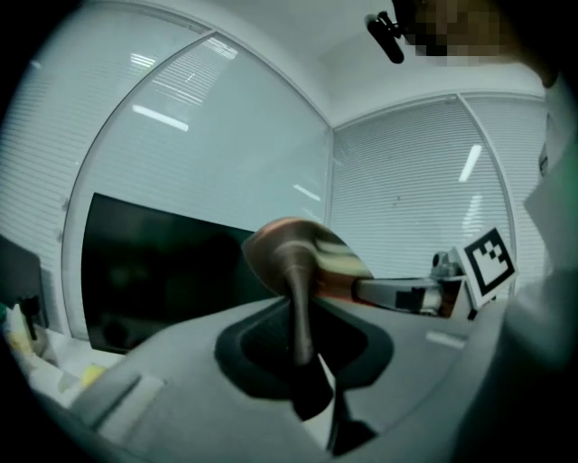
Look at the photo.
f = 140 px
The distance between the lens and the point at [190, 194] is 38 centimeters.
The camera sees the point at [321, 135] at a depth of 96 centimeters.
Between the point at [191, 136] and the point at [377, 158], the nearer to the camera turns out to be the point at [191, 136].
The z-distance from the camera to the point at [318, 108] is 90 centimeters.
